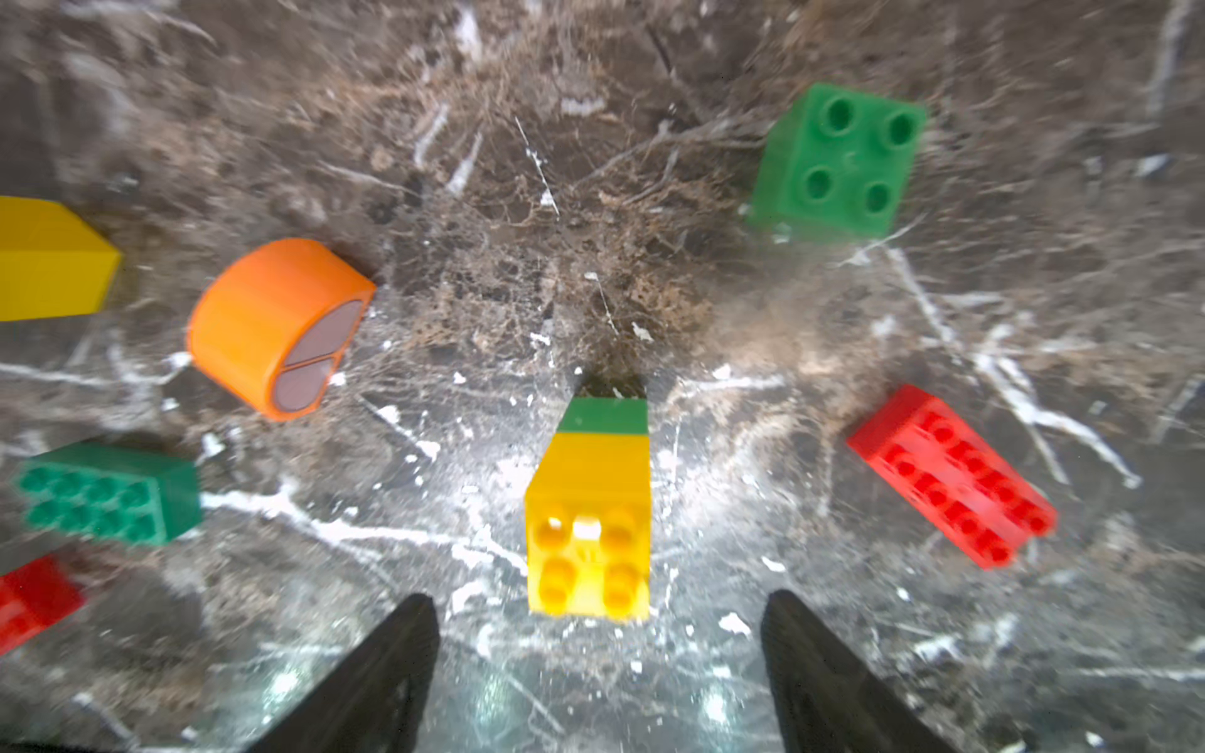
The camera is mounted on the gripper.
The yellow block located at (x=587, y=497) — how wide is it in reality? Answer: 0.031 meters.
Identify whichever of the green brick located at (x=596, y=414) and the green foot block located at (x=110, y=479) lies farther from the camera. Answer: The green foot block.
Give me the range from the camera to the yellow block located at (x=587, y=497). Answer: 0.104 meters.
